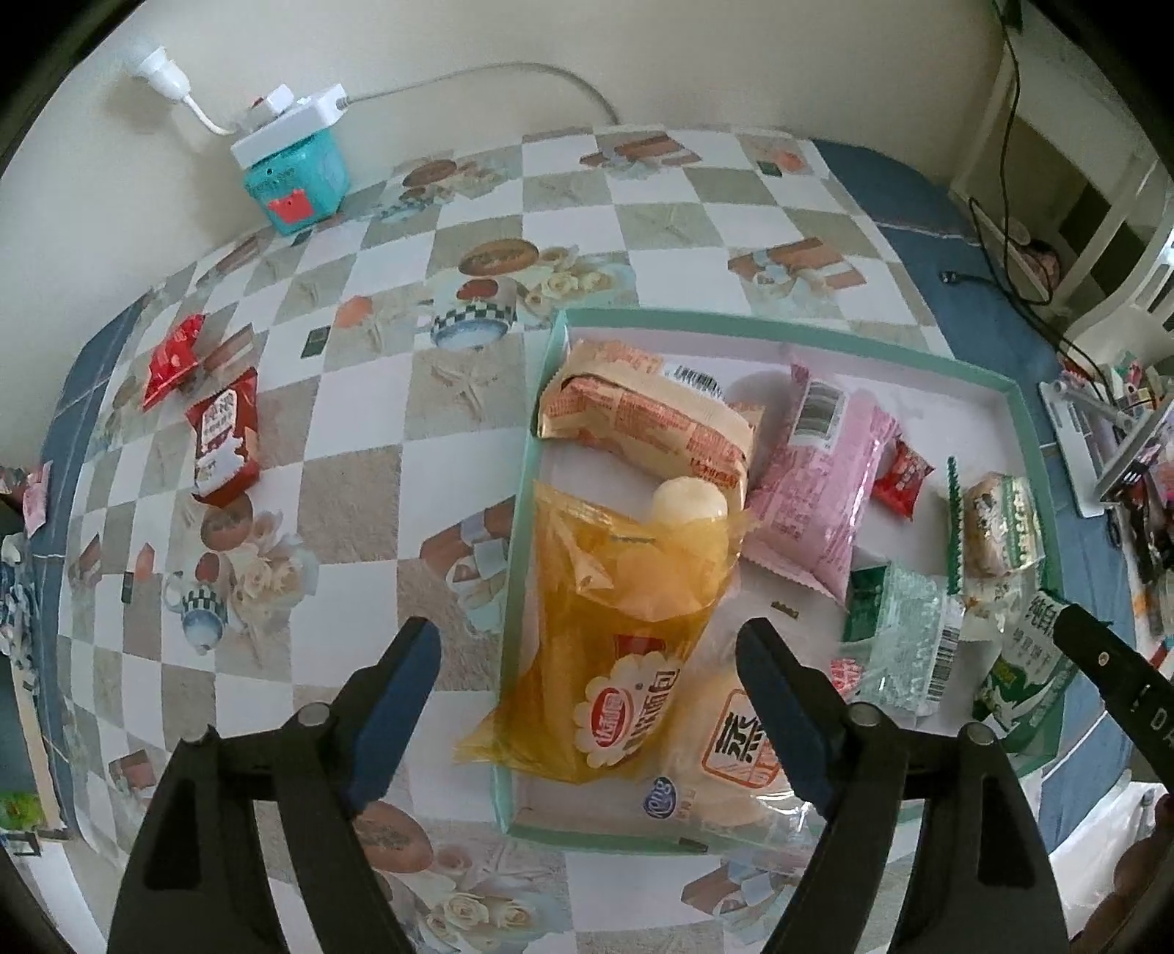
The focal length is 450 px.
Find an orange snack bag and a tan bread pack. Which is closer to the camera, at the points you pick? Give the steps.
Orange snack bag: at (624, 623), depth ≈ 10.9 cm
Tan bread pack: at (646, 418), depth ≈ 16.7 cm
Compare the depths: 10.9 < 16.7
Closer: orange snack bag
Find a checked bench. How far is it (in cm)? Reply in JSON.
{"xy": [441, 368], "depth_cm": 23.1}
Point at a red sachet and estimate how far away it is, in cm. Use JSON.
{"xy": [224, 433], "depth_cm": 20.4}
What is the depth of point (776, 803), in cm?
11.2
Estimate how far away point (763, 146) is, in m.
0.30
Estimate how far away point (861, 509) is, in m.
0.16
